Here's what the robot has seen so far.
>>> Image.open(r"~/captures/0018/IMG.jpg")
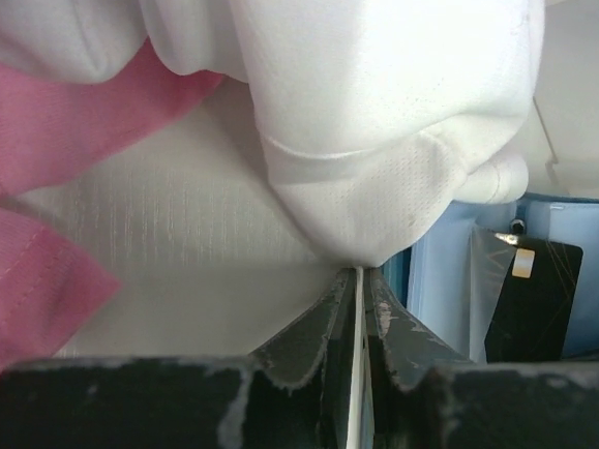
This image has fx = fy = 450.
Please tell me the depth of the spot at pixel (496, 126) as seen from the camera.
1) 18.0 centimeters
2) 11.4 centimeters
2
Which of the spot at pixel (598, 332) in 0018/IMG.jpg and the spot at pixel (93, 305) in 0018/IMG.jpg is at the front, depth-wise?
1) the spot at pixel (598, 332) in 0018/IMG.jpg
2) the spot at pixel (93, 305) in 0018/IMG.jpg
2
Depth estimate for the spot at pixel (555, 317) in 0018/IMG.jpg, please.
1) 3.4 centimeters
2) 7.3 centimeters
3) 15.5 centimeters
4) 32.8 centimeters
3
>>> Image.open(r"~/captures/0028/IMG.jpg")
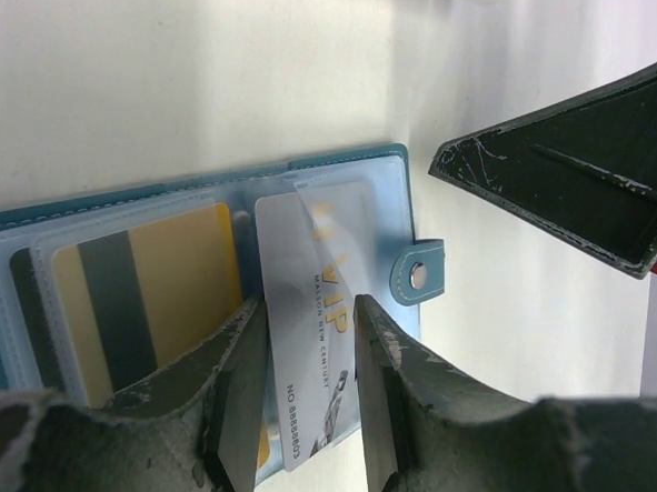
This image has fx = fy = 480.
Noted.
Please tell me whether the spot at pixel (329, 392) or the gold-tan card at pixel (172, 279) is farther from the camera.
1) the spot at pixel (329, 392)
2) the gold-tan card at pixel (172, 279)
1
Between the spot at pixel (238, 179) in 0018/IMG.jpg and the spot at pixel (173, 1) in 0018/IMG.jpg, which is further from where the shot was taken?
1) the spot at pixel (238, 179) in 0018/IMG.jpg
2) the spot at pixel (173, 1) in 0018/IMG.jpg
1
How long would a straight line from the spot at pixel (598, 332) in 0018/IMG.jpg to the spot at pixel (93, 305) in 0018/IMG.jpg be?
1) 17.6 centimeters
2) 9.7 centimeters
1
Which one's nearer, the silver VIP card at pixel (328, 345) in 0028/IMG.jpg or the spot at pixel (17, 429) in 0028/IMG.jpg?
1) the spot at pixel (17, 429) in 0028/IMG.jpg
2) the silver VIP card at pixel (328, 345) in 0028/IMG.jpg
1
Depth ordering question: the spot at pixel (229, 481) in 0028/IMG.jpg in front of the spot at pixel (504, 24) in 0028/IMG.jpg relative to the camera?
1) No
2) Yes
2
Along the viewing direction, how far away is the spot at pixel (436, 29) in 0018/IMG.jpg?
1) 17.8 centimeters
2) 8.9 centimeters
2
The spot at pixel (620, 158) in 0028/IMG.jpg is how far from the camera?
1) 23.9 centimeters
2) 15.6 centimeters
2
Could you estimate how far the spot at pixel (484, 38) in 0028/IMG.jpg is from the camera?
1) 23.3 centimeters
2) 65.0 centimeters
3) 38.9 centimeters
1
